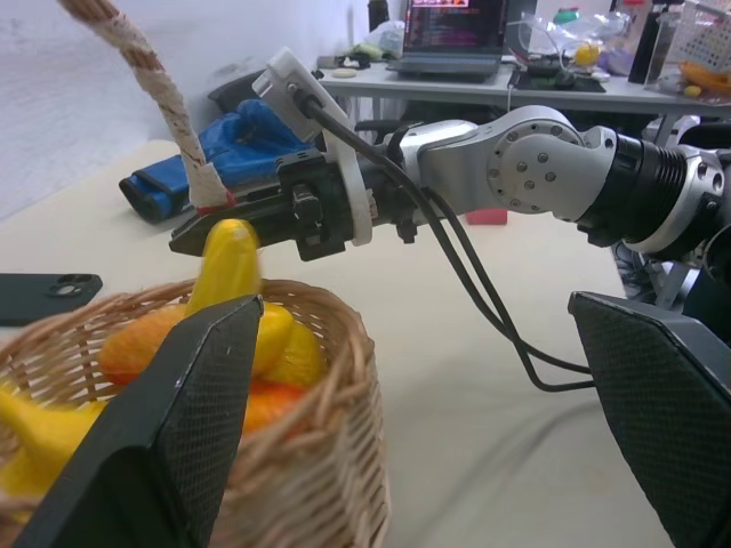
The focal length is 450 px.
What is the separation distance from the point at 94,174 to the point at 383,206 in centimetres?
64.0

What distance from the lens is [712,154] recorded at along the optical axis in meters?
0.255

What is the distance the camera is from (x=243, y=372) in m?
0.090

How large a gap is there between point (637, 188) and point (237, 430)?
9.97 inches

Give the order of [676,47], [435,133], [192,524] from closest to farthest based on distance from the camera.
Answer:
[192,524] < [435,133] < [676,47]

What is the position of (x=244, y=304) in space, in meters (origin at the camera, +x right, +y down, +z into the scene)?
(-0.025, 0.006, 0.094)

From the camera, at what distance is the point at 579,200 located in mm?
258

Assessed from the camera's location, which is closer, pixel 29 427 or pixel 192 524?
pixel 192 524

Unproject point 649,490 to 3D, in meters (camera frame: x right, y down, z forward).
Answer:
(0.048, 0.036, 0.075)

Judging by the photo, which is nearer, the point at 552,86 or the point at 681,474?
the point at 681,474

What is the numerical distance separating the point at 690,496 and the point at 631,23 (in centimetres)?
182.2

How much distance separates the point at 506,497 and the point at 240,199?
0.240m

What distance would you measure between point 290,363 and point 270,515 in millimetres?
110

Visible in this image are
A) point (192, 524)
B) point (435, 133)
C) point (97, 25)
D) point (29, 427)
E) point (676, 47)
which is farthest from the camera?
point (676, 47)

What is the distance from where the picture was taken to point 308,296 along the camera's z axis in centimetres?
28.8

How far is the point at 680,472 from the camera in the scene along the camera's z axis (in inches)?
2.65

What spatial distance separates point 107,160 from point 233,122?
0.773 feet

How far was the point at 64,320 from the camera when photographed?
0.840ft

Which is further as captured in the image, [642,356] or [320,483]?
[320,483]

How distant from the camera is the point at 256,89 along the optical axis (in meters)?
0.221

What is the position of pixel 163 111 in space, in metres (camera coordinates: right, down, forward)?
(-0.087, -0.072, 0.196)

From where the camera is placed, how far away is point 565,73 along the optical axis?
1.250 m

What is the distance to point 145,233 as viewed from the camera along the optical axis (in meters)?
0.556
